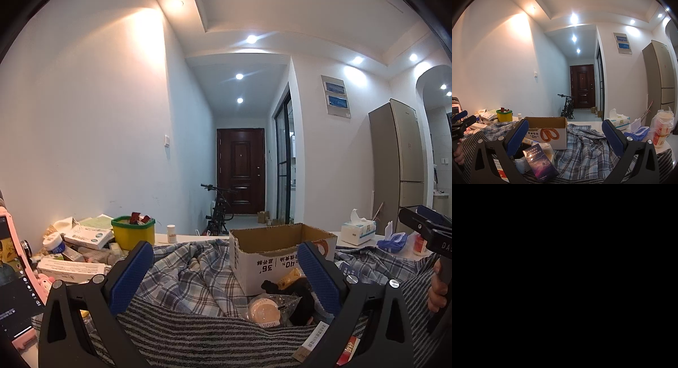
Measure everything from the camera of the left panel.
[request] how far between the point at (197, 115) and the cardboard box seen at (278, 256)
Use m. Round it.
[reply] 2.5 m.
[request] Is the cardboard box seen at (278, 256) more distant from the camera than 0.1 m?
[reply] Yes.
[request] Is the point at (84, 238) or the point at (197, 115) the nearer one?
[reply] The point at (84, 238).
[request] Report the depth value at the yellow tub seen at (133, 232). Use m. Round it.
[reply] 0.4 m.
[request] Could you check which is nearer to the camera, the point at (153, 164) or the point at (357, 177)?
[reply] The point at (153, 164).
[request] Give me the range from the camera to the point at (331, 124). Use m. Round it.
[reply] 1.5 m.
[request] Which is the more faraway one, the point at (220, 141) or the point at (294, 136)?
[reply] The point at (220, 141).
